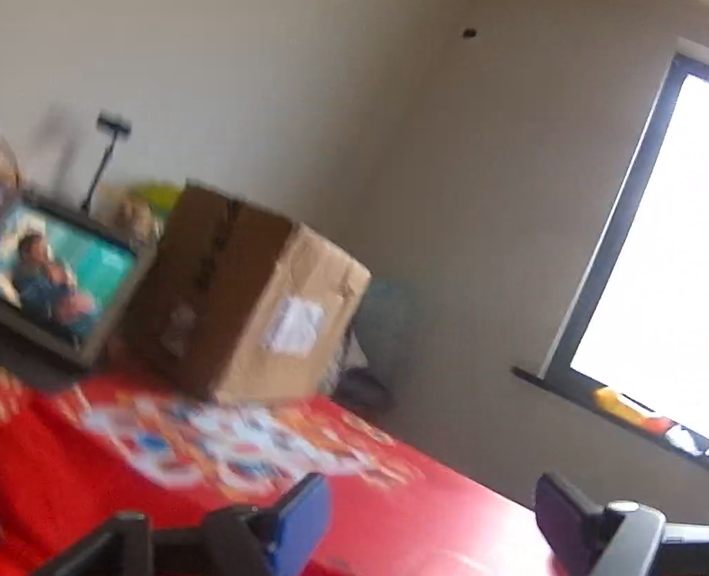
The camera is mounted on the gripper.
If I'm looking through this camera, how far away is the spot at [304, 311]? Give it in metres. 0.72
what depth is the spot at [411, 137] at
Give it in metres. 1.90
Camera-to-spot at [300, 118] range? Give it in metres. 1.49
